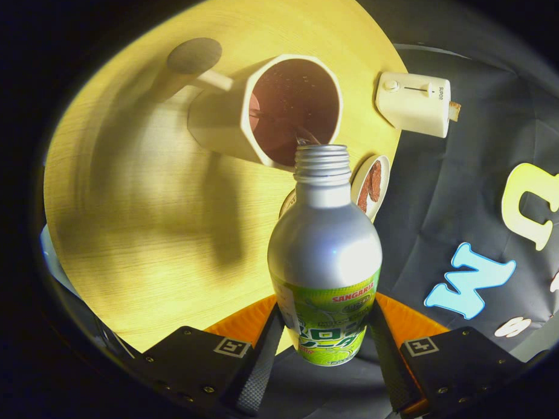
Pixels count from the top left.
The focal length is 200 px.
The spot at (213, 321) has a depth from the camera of 9.2 in.
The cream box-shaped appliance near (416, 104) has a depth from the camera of 10.3 in.
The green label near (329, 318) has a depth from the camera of 3.5 in.
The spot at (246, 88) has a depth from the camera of 3.3 in.
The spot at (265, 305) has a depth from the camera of 4.8 in.
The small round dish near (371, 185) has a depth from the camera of 16.0 in.
